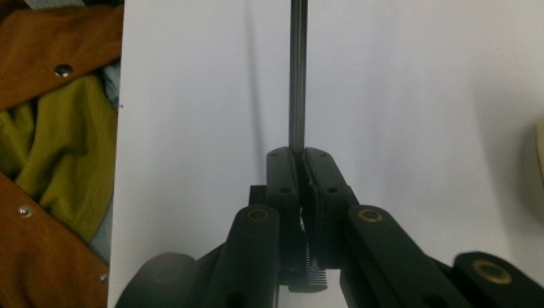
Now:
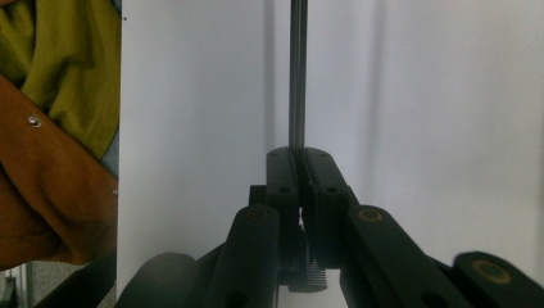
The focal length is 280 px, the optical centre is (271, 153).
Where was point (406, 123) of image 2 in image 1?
[375, 173]
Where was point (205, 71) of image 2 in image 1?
[193, 146]
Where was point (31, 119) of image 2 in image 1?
[21, 209]
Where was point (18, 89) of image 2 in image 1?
[12, 181]
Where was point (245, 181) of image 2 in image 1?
hidden
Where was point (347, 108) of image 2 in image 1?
hidden
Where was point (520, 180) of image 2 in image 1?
[484, 211]
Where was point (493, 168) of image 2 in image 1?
[459, 204]
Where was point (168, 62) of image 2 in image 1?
[159, 142]
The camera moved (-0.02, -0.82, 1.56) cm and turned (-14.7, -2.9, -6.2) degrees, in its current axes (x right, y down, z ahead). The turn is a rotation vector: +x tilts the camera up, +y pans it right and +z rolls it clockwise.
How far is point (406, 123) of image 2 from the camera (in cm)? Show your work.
Same point in image 1: (375, 173)
Lens distortion: small
Corrected for the turn = (375, 173) rotated by (14.7, 2.9, 6.2) degrees = (394, 113)
Shift in x = 394 - 406 = -12 px
Pixels from centre = 394 - 271 = 123 px
Depth = (focal length * move right - pixels from centre * move ahead) / shift = (280 * (-0.02) - 123 * 1.56) / (-12) = (-5.6 - 191.88) / (-12) = -197.48 / (-12) = 16.5 cm
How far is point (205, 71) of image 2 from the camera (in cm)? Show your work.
Same point in image 1: (193, 146)
Lens distortion: small
Corrected for the turn = (193, 146) rotated by (14.7, 2.9, 6.2) degrees = (210, 65)
Shift in y = 65 - 71 = -6 px, too small to triangulate
Depth ~ 17.1 cm
